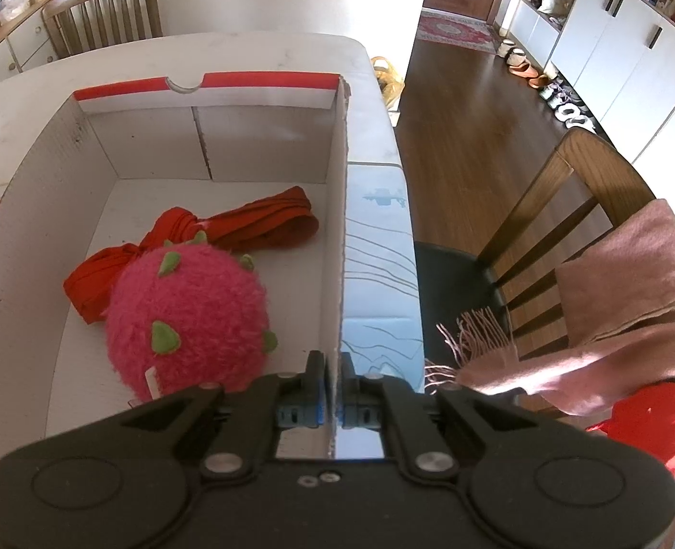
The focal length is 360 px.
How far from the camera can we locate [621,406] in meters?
0.276

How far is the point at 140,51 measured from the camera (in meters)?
0.396

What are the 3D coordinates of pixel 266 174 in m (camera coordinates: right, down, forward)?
(-0.057, -0.082, 0.280)

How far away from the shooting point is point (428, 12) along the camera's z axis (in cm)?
210.7

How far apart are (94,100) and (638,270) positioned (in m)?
0.561

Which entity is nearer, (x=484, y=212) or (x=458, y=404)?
(x=458, y=404)

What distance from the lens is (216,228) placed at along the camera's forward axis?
22.6 centimetres

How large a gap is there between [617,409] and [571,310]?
176 mm

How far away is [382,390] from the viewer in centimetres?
8.8

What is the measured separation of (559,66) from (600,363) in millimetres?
2202

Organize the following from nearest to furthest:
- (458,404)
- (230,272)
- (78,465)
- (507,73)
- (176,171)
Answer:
(78,465)
(458,404)
(230,272)
(176,171)
(507,73)

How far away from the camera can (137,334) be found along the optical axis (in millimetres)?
150

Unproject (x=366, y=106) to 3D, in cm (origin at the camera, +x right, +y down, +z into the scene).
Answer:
(3.1, -18.1, 35.5)

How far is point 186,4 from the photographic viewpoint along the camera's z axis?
0.831m

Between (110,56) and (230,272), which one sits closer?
(230,272)

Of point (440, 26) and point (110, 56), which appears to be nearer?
point (110, 56)

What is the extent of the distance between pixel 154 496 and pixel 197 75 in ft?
1.469

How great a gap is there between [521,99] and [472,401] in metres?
2.191

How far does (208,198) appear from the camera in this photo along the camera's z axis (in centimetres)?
27.9

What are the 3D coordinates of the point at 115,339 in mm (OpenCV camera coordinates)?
(-112, 33, 154)

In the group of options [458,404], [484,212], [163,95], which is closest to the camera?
[458,404]

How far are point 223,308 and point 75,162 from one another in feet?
0.622

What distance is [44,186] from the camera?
184mm
